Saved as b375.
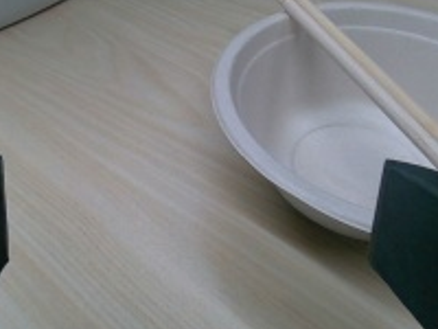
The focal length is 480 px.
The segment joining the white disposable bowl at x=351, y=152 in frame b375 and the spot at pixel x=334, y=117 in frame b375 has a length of 2 cm.
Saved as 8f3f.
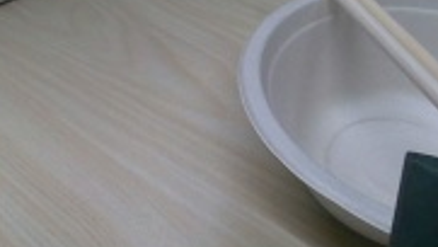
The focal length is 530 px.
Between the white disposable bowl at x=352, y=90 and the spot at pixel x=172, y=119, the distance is 8 cm.
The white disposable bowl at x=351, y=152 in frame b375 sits 23 cm from the camera.
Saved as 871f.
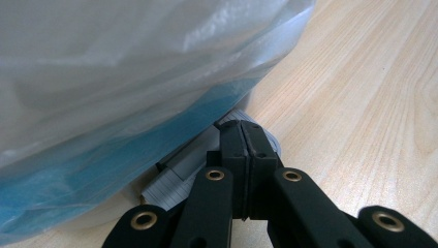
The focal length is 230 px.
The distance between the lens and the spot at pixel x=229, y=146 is 8 cm.
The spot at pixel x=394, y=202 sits 11 cm from the camera.
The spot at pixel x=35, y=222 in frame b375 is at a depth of 19 cm.
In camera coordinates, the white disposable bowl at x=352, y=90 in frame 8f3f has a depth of 24 cm.
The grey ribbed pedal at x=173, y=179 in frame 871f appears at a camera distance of 9 cm.
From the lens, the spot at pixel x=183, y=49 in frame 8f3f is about 26 cm away.
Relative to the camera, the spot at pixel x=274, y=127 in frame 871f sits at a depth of 14 cm.
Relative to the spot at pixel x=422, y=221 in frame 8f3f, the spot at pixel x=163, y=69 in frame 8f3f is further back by 16 cm.
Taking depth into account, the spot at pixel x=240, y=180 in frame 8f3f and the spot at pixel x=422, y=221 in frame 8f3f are 11 cm apart.
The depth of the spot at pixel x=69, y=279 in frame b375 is 17 cm.
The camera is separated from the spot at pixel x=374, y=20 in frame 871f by 22 cm.
